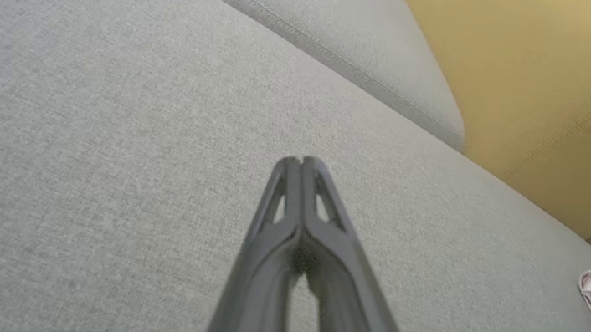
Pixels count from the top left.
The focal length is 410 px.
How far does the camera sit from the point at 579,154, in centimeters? Estimated at 67 cm.
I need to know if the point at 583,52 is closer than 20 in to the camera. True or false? false
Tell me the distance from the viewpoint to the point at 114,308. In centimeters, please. Its depth is about 17 cm.
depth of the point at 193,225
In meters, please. Estimated at 0.21 m.
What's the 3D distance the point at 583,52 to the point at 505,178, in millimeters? Close to 256 mm.
